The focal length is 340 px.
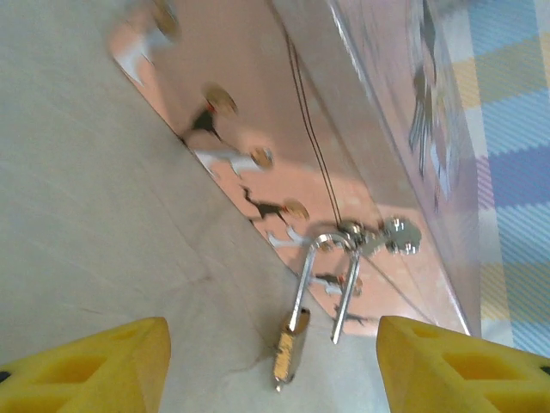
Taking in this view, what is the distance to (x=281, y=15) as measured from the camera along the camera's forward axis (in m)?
0.09

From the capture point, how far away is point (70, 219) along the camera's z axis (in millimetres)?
111

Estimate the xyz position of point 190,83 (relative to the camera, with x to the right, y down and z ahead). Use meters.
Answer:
(-0.029, -0.046, 0.123)

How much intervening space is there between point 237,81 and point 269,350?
137 millimetres

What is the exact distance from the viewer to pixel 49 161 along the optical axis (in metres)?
0.11

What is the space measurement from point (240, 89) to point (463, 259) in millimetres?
159

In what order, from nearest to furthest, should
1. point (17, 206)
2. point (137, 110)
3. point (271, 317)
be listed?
point (17, 206), point (137, 110), point (271, 317)

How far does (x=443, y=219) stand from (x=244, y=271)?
0.10m

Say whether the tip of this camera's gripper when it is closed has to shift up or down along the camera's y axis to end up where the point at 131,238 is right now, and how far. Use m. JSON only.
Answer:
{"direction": "up", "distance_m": 0.023}

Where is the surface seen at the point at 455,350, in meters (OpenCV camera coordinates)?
(0.039, 0.030, 0.070)

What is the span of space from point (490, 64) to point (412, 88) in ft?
1.83

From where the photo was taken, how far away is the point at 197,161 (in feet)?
0.51

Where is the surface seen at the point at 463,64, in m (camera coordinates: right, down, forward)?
(0.340, -0.250, 0.586)

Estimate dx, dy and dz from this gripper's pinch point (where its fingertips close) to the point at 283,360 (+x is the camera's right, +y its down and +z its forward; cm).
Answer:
(0.6, 4.0, 7.2)

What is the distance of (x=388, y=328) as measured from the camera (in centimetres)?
8.6

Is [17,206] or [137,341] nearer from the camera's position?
[137,341]

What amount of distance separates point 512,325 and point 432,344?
0.58m

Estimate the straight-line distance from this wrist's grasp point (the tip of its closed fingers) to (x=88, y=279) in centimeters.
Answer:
6.6

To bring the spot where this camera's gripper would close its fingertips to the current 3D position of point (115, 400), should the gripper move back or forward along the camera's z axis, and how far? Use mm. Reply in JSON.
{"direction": "back", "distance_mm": 30}

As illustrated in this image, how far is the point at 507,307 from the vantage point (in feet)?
1.71

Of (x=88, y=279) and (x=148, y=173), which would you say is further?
(x=148, y=173)

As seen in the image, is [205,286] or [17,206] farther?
[205,286]

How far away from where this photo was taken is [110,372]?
0.205ft

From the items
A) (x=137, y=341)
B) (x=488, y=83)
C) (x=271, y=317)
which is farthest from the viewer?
(x=488, y=83)

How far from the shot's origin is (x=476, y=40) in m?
0.58

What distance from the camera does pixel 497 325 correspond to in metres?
0.53

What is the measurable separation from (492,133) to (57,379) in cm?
65.4
